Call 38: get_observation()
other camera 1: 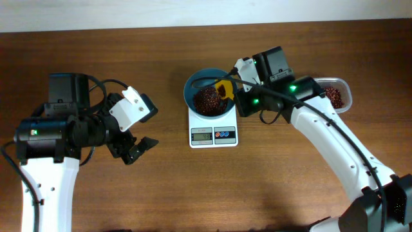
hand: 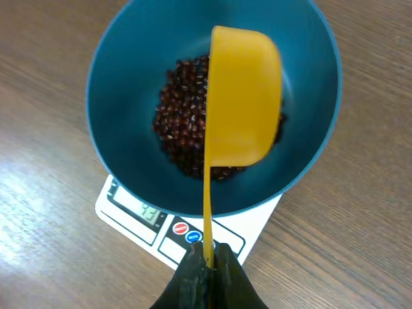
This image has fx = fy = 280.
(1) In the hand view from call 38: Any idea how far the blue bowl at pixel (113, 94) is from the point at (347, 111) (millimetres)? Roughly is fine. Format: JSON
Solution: {"value_mm": 206}
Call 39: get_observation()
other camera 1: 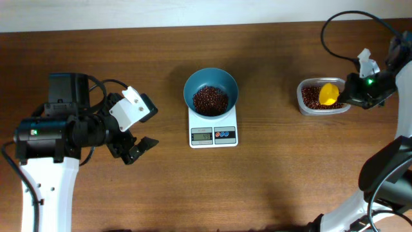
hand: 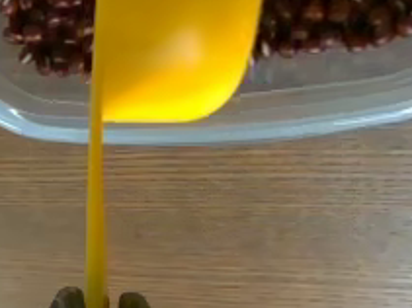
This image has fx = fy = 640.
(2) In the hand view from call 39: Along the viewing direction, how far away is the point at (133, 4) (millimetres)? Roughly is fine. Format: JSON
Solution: {"value_mm": 99}
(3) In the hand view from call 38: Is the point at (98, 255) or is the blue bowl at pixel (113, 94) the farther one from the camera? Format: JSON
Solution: {"value": "point at (98, 255)"}
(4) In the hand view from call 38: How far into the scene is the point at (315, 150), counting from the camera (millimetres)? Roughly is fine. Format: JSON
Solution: {"value_mm": 163}
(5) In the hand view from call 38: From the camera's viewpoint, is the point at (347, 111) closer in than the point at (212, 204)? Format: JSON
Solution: {"value": false}
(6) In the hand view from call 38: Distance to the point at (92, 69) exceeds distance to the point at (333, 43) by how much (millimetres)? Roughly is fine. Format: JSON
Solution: {"value_mm": 38}
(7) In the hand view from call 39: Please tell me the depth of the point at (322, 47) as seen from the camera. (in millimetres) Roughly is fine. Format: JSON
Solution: {"value_mm": 188}
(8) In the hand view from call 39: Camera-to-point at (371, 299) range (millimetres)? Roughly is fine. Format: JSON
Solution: {"value_mm": 265}
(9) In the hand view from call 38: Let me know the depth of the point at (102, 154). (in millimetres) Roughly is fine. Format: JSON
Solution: {"value_mm": 192}
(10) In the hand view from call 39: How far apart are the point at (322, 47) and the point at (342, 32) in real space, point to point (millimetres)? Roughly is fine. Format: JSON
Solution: {"value_mm": 7}
